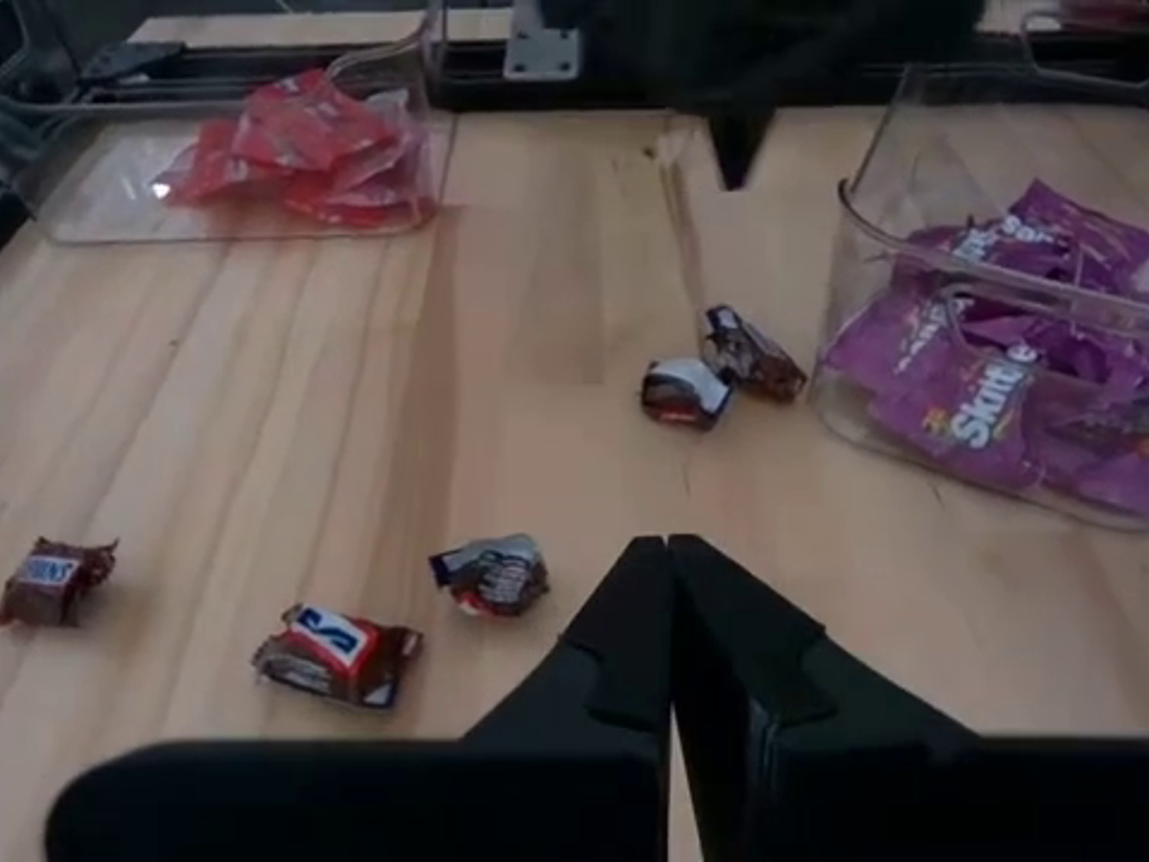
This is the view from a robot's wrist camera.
### From the camera's viewpoint, would 'go left of the brown candy bar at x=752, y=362' be a good hint for finding the small dark brown candy at x=491, y=573?
yes

### If the image is rotated 180 degrees, which side of the brown candy bar does the small dark brown candy at x=491, y=573 end up on: left or right?
right

### Cutting away the image from the bottom up, is the brown candy bar gone before the small dark brown candy at x=491, y=573?
no

### If this picture were rotated 90 degrees clockwise, which of the small dark brown candy at x=491, y=573 or the brown candy bar would be further left?
the small dark brown candy

